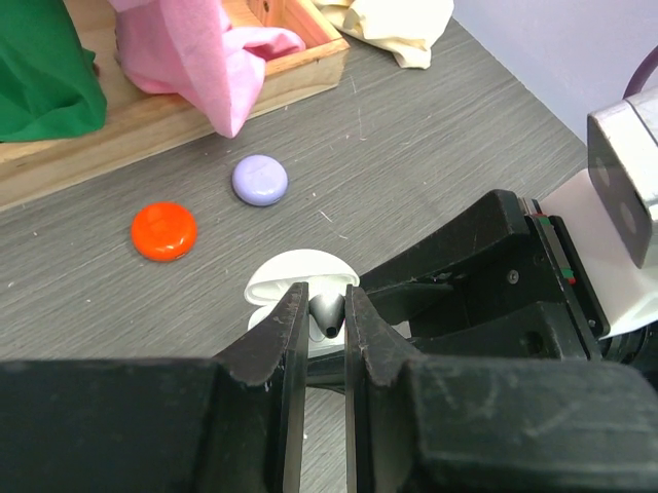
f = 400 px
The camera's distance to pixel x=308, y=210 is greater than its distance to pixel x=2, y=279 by 90mm.
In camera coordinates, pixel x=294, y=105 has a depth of 429mm.
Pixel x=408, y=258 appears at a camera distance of 176mm.
